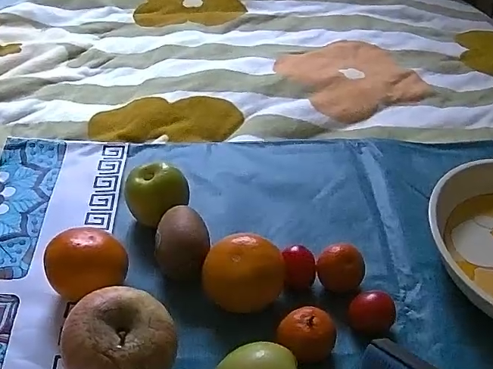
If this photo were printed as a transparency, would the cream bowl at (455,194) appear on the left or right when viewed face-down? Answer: left
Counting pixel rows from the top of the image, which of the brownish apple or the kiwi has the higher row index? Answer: the brownish apple
